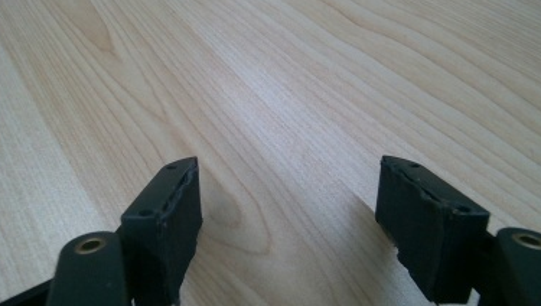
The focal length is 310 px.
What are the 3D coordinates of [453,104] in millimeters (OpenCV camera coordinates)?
(80, -21, 137)

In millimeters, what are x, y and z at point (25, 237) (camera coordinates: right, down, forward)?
(-82, 28, 102)

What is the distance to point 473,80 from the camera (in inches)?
5.72

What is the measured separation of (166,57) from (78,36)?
0.048 meters

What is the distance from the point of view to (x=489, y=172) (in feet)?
0.396

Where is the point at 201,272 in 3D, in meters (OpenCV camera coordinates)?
(-0.022, 0.038, 0.098)

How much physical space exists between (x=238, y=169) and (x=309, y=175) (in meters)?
0.027

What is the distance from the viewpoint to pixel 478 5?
17.4 centimetres

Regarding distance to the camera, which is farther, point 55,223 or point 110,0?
point 110,0

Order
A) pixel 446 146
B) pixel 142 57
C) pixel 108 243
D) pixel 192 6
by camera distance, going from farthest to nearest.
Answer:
pixel 192 6 > pixel 142 57 > pixel 446 146 > pixel 108 243

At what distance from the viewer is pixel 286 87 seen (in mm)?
140

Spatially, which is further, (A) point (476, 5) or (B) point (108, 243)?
(A) point (476, 5)

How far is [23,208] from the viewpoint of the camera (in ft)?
0.350

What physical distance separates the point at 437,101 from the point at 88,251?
0.140 m

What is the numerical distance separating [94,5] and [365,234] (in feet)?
0.578

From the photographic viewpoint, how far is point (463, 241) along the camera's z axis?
0.063m

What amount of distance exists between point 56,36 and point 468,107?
196 mm

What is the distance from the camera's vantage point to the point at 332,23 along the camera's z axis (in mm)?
163

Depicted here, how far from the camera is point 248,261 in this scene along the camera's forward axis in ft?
0.330

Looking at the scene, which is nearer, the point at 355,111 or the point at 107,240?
the point at 107,240

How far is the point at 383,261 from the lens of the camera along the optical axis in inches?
4.02

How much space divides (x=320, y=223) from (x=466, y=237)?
0.051 meters

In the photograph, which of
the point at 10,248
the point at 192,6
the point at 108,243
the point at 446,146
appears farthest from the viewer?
the point at 192,6
